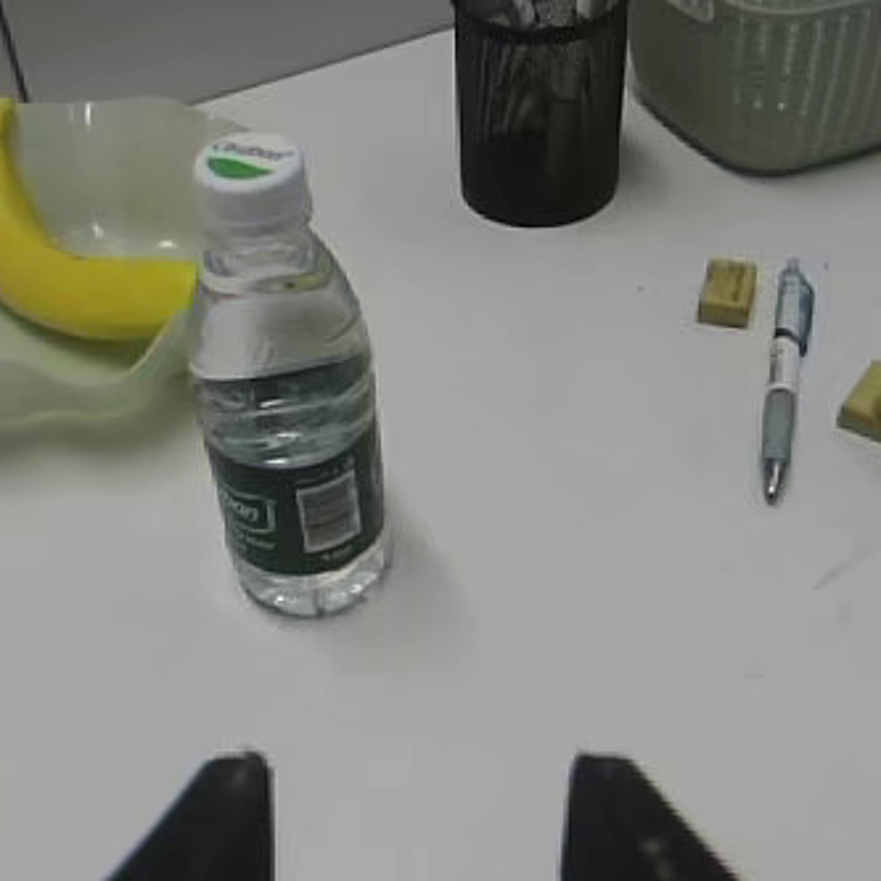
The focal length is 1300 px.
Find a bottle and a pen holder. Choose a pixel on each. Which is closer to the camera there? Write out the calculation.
Bottle: at (281, 363), depth: about 38.5 cm
Pen holder: at (538, 85), depth: about 57.1 cm
Compare the depths: 38.5 < 57.1
Closer: bottle
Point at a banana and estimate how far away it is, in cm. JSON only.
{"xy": [99, 297], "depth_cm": 54.3}
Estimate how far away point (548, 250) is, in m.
0.606
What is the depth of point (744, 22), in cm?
57.1
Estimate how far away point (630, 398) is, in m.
0.530
